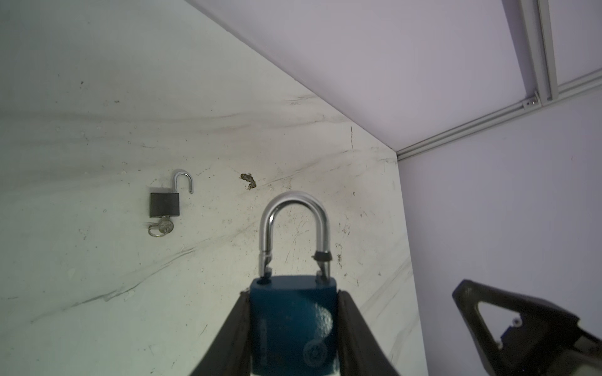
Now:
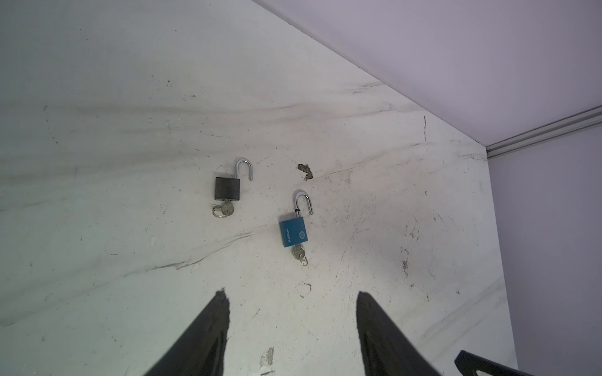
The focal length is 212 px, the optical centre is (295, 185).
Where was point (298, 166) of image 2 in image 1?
[241, 176]
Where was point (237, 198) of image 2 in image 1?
[177, 214]
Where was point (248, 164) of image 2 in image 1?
[188, 176]
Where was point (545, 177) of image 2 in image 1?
[433, 176]
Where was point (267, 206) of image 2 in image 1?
[210, 219]
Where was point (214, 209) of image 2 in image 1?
[150, 227]
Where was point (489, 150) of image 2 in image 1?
[399, 155]
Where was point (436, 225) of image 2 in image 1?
[362, 220]
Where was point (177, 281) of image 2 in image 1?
[107, 314]
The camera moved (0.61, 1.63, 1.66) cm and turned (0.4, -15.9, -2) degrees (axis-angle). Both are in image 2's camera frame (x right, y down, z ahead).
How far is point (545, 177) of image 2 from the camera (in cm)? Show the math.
Same point in image 1: (433, 176)
Lens distortion: small
Without the rotation = (433, 176) rotated by (-0.4, 15.9, 2) degrees = (539, 183)
Parallax in x = 539 − 545 = -6 px, too small to triangulate
Estimated depth ≈ 55.5 cm
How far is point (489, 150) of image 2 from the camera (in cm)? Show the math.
Same point in image 1: (399, 155)
Lens distortion: small
Without the rotation = (399, 155) rotated by (-0.4, 15.9, 2) degrees = (487, 156)
Parallax in y = 156 − 150 = 6 px, too small to triangulate
Estimated depth ≈ 66.5 cm
